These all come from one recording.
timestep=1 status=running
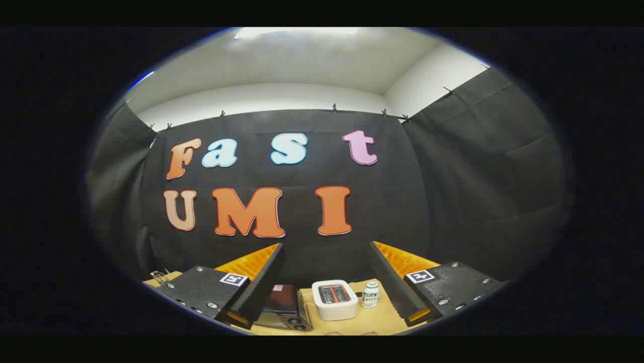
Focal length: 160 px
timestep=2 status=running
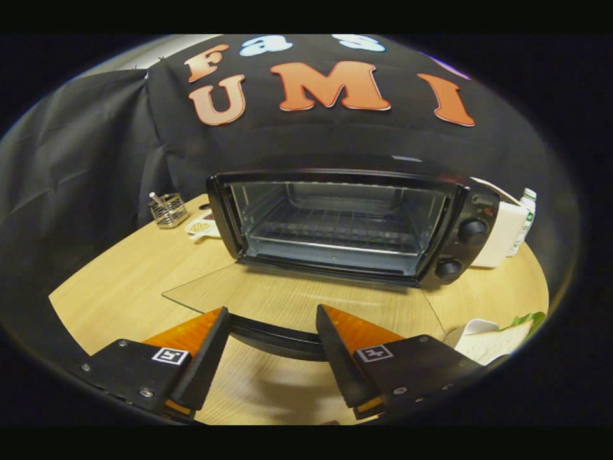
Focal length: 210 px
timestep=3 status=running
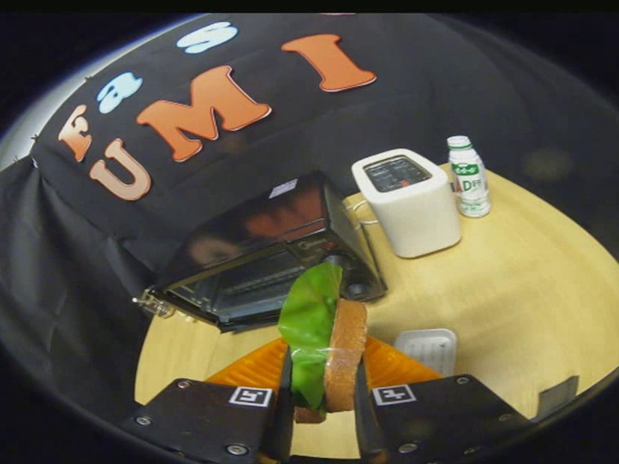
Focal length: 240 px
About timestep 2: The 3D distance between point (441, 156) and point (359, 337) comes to 69.5 cm.
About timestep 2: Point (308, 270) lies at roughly 31.6 cm from the camera.
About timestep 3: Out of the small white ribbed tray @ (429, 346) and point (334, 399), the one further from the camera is the small white ribbed tray @ (429, 346).
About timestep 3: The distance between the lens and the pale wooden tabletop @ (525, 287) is 23.1 cm.
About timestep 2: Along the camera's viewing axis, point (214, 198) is 27.3 cm out.
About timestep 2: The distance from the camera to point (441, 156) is 53.4 cm.
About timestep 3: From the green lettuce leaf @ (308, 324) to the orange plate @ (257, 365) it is 3.3 cm.
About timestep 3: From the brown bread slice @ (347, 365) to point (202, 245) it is 36.8 cm.
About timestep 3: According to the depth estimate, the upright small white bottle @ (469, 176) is 31.4 cm from the camera.
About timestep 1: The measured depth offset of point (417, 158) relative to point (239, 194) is 28.1 cm.
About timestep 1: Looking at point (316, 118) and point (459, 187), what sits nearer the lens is point (459, 187).
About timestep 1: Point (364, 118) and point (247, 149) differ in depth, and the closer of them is point (247, 149).
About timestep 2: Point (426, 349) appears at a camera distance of 6.9 cm.
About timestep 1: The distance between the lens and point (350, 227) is 84.0 cm.
